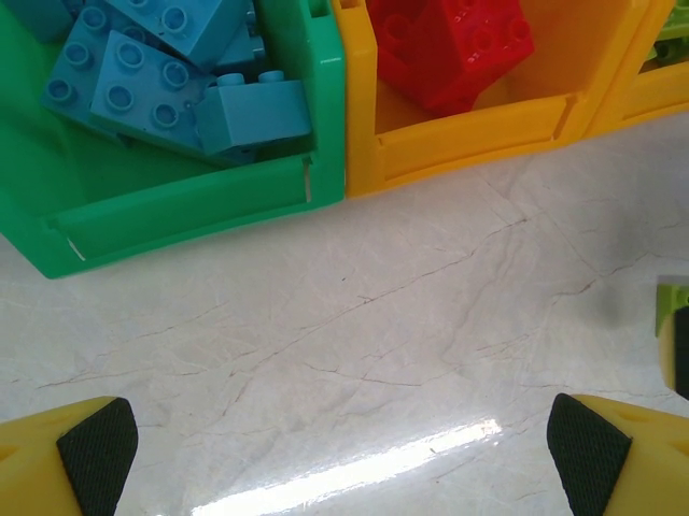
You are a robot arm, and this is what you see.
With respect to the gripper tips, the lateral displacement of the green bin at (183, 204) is 5.8 cm to the left.
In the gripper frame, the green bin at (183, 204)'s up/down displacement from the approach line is 2.2 cm up.
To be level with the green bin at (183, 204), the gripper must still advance 8.3 cm.
